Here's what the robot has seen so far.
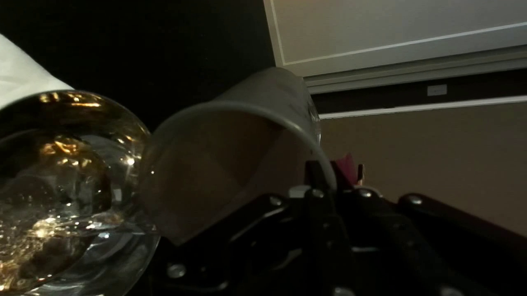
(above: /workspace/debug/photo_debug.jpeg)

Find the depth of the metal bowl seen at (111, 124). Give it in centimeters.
18.0 centimeters
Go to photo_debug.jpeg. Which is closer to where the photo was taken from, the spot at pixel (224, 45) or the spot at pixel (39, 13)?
the spot at pixel (39, 13)
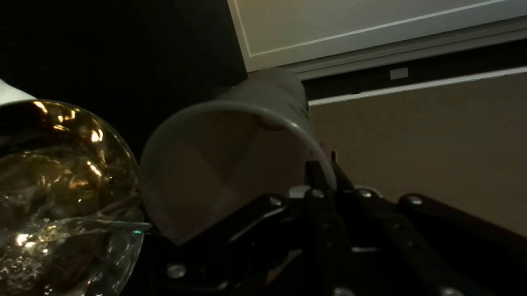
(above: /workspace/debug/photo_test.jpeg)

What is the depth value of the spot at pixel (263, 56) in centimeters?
199.9 centimeters
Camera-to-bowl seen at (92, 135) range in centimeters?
17.9 centimeters
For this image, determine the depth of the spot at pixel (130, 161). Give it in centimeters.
19.7 centimeters
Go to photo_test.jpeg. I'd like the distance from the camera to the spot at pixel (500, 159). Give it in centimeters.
69.8 centimeters
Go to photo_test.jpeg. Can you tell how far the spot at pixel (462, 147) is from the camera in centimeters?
76.0 centimeters
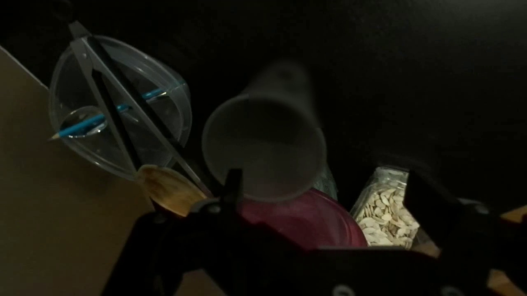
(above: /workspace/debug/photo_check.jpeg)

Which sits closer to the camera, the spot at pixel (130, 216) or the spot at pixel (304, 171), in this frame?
the spot at pixel (304, 171)
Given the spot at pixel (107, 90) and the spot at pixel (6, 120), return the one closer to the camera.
the spot at pixel (107, 90)
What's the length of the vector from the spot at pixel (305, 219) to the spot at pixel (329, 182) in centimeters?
10.5 centimeters
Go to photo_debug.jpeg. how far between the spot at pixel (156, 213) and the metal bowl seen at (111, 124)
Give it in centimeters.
6.0 centimeters
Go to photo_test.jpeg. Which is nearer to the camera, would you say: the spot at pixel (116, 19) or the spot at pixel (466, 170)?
the spot at pixel (116, 19)
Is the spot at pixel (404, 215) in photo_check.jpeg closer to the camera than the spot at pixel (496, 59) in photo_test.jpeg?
yep
